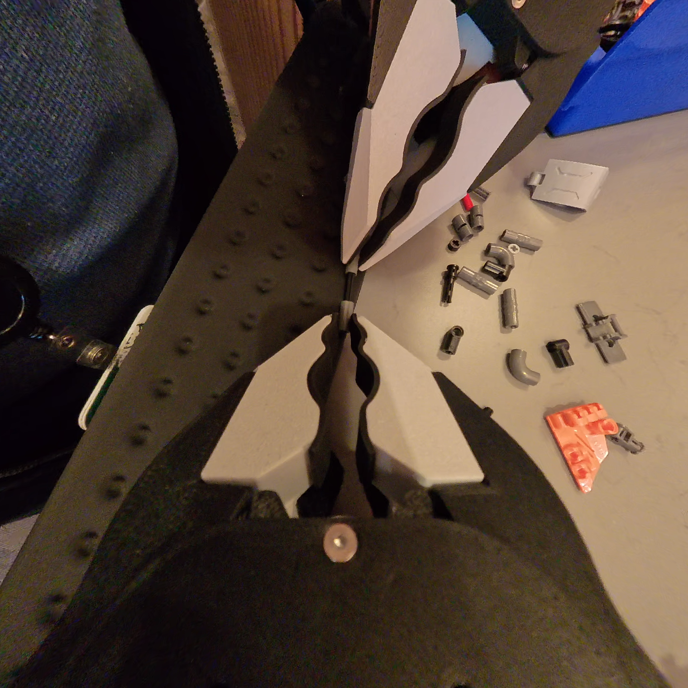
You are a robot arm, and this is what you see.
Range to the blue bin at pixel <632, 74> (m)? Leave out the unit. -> 0.181
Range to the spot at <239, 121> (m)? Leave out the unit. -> 0.672
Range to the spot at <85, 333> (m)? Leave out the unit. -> 0.164
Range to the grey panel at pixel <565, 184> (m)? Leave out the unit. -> 0.190
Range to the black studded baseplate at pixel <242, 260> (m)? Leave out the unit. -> 0.157
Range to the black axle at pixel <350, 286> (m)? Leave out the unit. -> 0.160
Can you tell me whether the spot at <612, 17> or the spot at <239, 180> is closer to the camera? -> spot at <239, 180>
